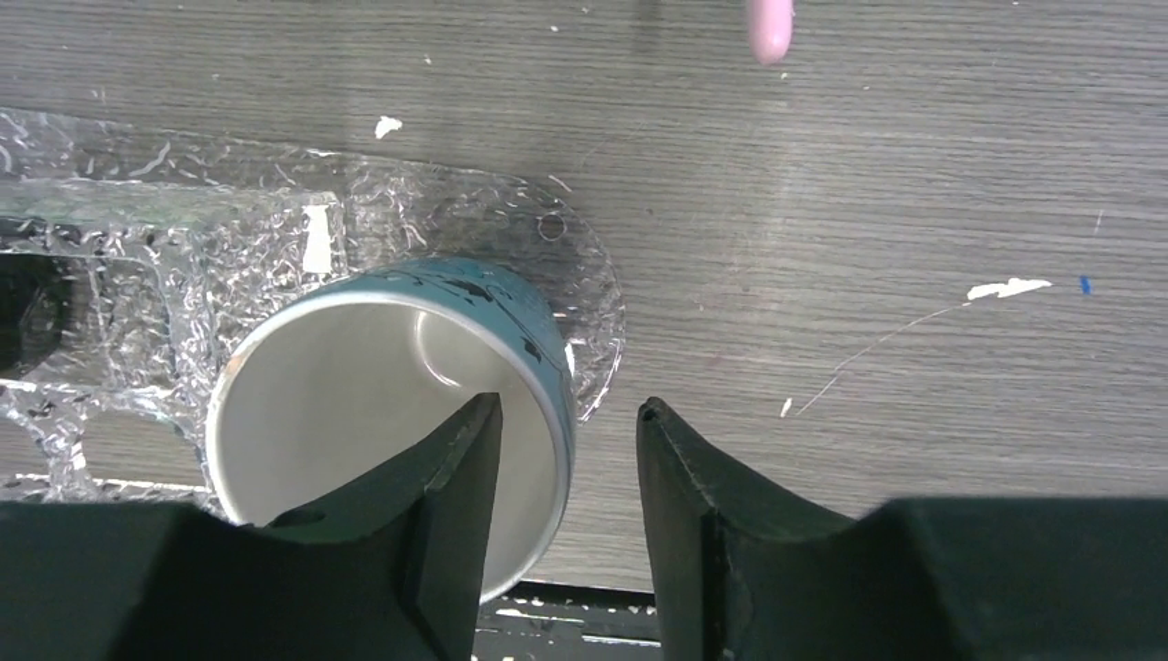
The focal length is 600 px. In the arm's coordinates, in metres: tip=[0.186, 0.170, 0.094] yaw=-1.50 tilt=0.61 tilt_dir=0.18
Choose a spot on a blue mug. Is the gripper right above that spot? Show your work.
Blue mug: at (358, 400)
Spot straight below the gripper: (564, 410)
Error right in the image ≈ -0.069 m
Error up in the image ≈ -0.011 m
Image right, in the arm's axes = (cos(yaw), sin(yaw)) = (cos(-1.50), sin(-1.50)) = (0.071, -0.997)
Image up, in the arm's axes = (-sin(yaw), cos(yaw)) = (0.997, 0.071)
Move = error right · image right + error up · image up = -0.069 · (0.071, -0.997) + (-0.011) · (0.997, 0.071) = (-0.016, 0.068) m
Target = tip + move = (0.186, 0.170) + (-0.016, 0.068) = (0.170, 0.238) m
Length of the move = √((-0.016)² + 0.068²) = 0.070 m
Lined up (within 0.02 m)? 0.070 ≥ 0.02, so no
